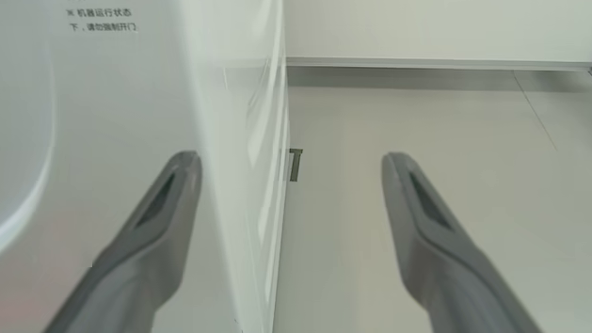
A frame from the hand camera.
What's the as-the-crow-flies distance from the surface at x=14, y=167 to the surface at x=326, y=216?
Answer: 0.436 m.
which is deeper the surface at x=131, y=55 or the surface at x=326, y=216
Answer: The surface at x=326, y=216.
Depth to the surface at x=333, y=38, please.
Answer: 0.795 m.
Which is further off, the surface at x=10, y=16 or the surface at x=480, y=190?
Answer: The surface at x=480, y=190.
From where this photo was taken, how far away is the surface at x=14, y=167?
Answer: 0.242 m.
